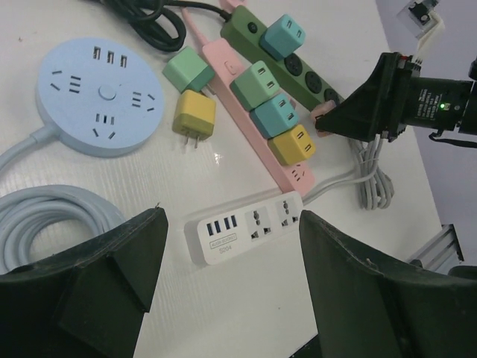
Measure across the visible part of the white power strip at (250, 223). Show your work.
Actual span ≈ 4.6 cm
Edges: (245, 207), (257, 245)
Span in pixels = sqrt((257 - 245)^2 + (245 - 207)^2) = 40 px
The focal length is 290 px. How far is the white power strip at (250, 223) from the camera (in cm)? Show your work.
Distance from the camera = focal length * actual span / span in pixels = 290 * 4.6 / 40 = 33.4 cm
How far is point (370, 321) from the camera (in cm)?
6.6
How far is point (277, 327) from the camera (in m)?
0.36
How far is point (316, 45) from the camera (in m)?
0.52
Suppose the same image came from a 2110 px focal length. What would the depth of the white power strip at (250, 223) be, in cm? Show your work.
Distance from the camera = focal length * actual span / span in pixels = 2110 * 4.6 / 40 = 242.7 cm
